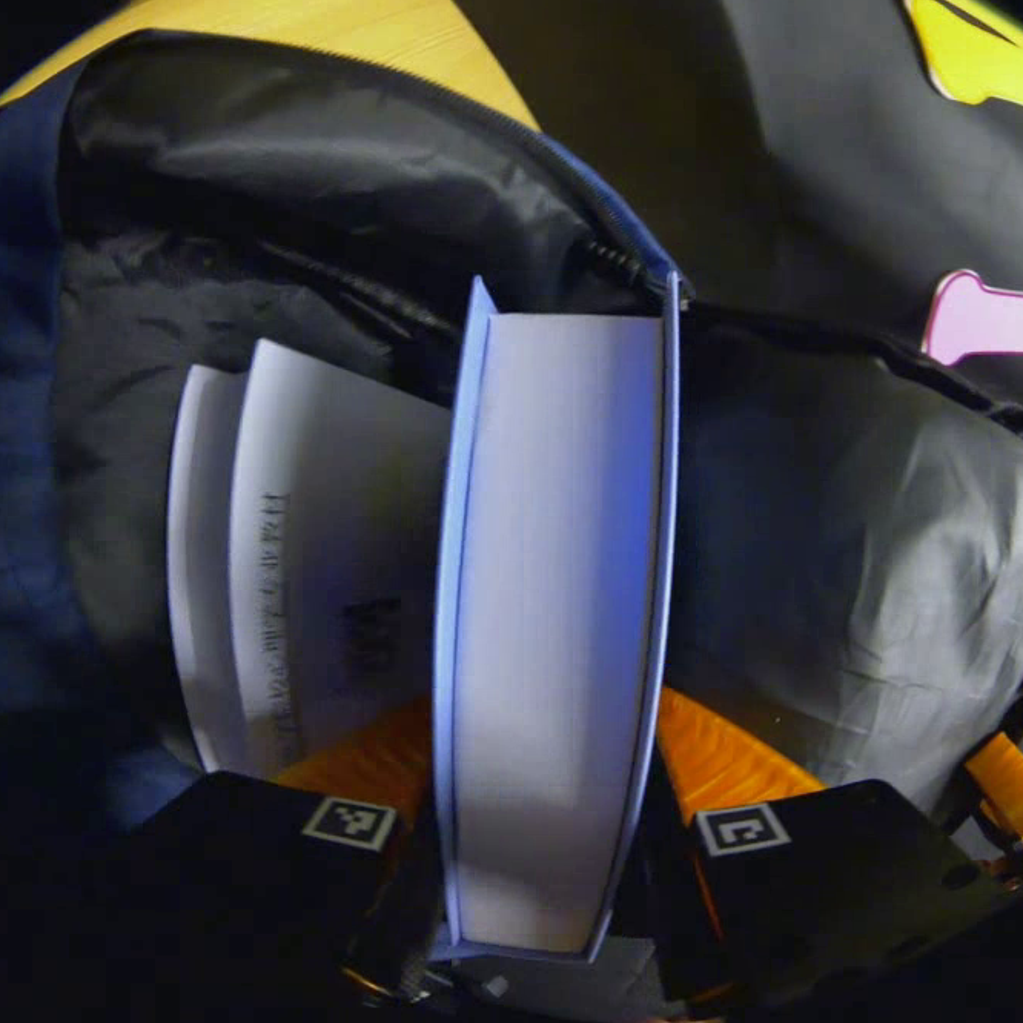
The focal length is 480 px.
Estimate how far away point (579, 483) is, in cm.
9.8
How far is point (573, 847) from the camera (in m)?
0.082
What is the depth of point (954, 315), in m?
0.324
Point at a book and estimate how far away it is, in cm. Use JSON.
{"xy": [562, 420], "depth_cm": 10.1}
